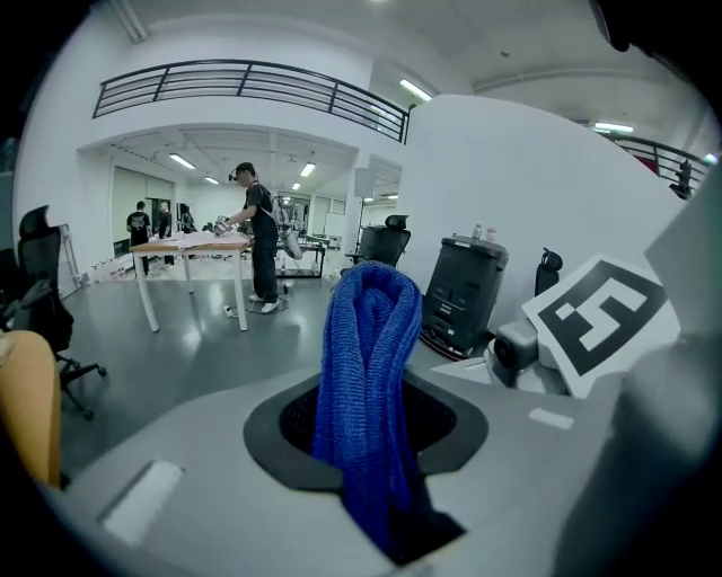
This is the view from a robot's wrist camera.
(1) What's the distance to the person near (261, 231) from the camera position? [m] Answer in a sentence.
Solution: Looking through the camera, the person near (261, 231) is about 1.53m away.
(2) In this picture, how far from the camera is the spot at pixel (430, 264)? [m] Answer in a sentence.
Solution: By my estimate, the spot at pixel (430, 264) is 2.51m from the camera.
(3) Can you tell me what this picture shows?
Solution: A fisheye view of a large white-walled workspace, with a folded blue textured cloth held upright in the foreground and people, a table and office chairs further back.
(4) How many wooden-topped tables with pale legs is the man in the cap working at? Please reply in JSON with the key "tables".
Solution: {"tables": 1}
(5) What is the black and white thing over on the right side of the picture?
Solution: It is a white square panel printed with a black marker pattern.
